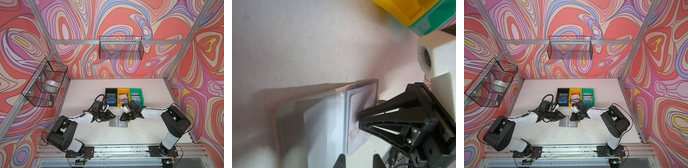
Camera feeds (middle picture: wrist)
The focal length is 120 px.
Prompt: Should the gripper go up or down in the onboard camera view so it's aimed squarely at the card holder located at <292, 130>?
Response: up

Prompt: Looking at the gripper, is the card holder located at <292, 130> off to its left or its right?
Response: left

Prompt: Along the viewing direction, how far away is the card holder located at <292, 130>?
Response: 10.1 cm

